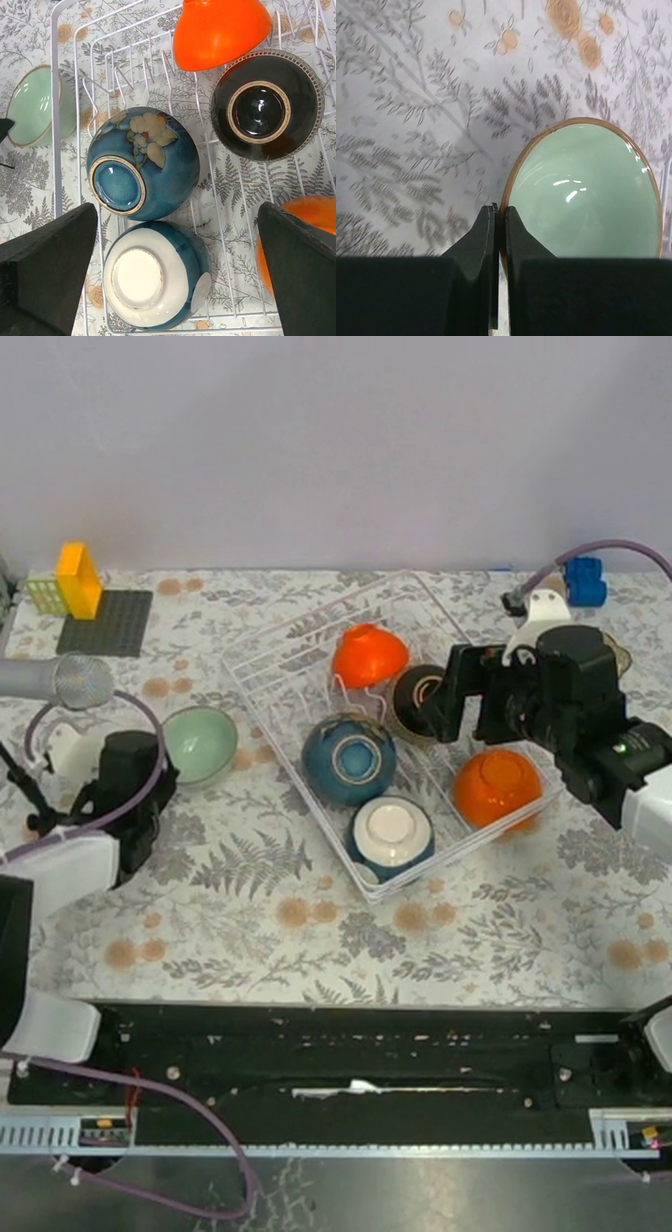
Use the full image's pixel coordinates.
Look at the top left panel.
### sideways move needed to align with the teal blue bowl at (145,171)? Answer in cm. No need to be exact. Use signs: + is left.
3

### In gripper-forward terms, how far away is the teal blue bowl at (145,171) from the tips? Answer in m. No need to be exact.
0.09

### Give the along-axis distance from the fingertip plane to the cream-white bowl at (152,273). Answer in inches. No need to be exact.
1

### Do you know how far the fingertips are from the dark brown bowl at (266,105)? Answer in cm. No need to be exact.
15

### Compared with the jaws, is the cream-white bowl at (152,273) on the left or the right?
left

